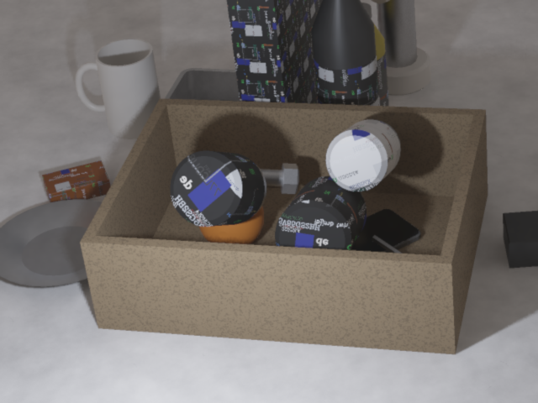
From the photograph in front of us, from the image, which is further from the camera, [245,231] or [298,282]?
[245,231]

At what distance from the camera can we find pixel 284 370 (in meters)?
1.61

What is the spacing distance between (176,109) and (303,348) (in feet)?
1.25

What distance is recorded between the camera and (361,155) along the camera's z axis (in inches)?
66.34

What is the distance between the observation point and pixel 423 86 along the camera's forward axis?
2.06 metres

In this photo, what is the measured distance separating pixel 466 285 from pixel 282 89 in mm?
343

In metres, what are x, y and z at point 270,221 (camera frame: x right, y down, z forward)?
(0.002, 0.024, 1.836)

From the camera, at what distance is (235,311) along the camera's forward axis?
1.64m

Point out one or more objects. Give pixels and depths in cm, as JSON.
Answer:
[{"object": "plate", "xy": [46, 243], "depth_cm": 184.3}, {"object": "mug", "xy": [123, 85], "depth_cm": 198.4}]

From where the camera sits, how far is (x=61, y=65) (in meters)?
2.22

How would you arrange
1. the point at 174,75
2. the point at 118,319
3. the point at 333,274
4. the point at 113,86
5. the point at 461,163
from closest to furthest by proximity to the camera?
the point at 333,274, the point at 118,319, the point at 461,163, the point at 113,86, the point at 174,75

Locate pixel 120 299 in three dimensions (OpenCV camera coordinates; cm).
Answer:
(-16.3, 10.7, 167.0)

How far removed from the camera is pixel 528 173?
1870 mm

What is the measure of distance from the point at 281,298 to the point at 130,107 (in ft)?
1.61

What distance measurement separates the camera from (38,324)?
5.644 ft

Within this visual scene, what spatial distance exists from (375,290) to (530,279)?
8.51 inches

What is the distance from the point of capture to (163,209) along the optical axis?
1.87 m

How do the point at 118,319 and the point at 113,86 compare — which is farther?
the point at 113,86
